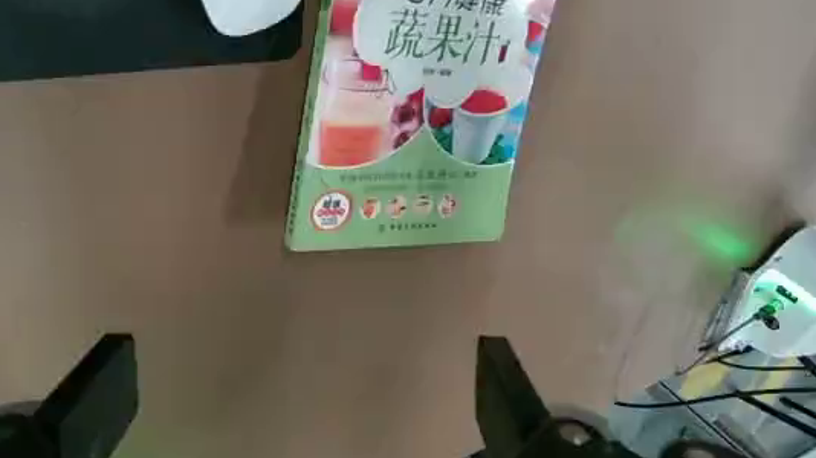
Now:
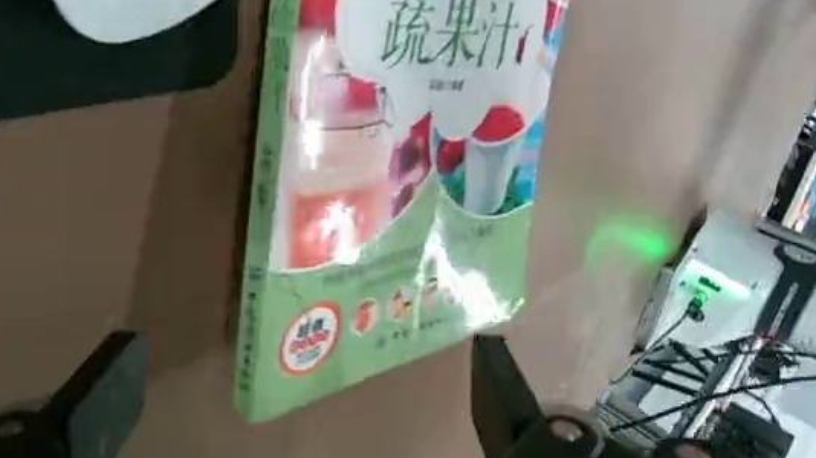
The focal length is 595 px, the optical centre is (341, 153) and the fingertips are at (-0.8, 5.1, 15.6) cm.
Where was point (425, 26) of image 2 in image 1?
[418, 35]
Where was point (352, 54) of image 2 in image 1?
[363, 49]
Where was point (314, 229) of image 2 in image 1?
[335, 145]
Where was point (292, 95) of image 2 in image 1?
[324, 69]
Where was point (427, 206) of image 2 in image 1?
[420, 148]
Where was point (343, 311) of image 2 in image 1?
[355, 200]
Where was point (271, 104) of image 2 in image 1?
[314, 74]
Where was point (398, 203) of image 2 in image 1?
[397, 142]
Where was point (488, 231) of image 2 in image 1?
[472, 174]
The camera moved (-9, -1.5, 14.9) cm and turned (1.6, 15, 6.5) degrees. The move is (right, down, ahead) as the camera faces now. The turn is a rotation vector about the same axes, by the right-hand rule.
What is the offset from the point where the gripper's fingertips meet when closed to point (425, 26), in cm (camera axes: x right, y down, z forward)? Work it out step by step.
In image 1: (418, 35)
Lens distortion: small
Corrected for the turn = (418, 35) rotated by (-1.6, -15, -6.5) degrees = (249, 53)
Disparity in x = 249 − 425 = -176 px
Pixels from centre = 249 − 341 = -92 px
Depth = (focal length × move right − pixels from centre × move ahead) ÷ disparity = (595 × (-9) − (-92) × 14.9) ÷ (-176) = (-5355 − (-1370.8)) ÷ (-176) = -3984.2 ÷ (-176) = 22.6 cm
Right of the camera = (x − centre x) × depth ÷ focal length = (425 − 341) × 22.6 ÷ 595 = 3.2 cm
Down from the camera = (y − centre y) × depth ÷ focal length = (26 − 153) × 22.6 ÷ 595 = -4.8 cm
Offset = (right, down, depth) − fingertips = (3.2, -4.8, 22.6) − (-0.8, 5.1, 15.6) = (4.0, -9.9, 7.0) cm
Between the fingers? no
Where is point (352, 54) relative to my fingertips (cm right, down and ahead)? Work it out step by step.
In image 1: (363, 49)
Lens distortion: small
Corrected for the turn = (363, 49) rotated by (-1.6, -15, -6.5) degrees = (194, 71)
Disparity in x = 194 − 352 = -158 px
Pixels from centre = 194 − 341 = -147 px
Depth = (focal length × move right − pixels from centre × move ahead) ÷ disparity = (595 × (-9) − (-147) × 14.9) ÷ (-158) = (-5355 − (-2190.3)) ÷ (-158) = -3164.7 ÷ (-158) = 20.0 cm
Right of the camera = (x − centre x) × depth ÷ focal length = (352 − 341) × 20.0 ÷ 595 = 0.4 cm
Down from the camera = (y − centre y) × depth ÷ focal length = (54 − 153) × 20.0 ÷ 595 = -3.3 cm
Offset = (right, down, depth) − fingertips = (0.4, -3.3, 20.0) − (-0.8, 5.1, 15.6) = (1.2, -8.4, 4.4) cm
Between the fingers? no
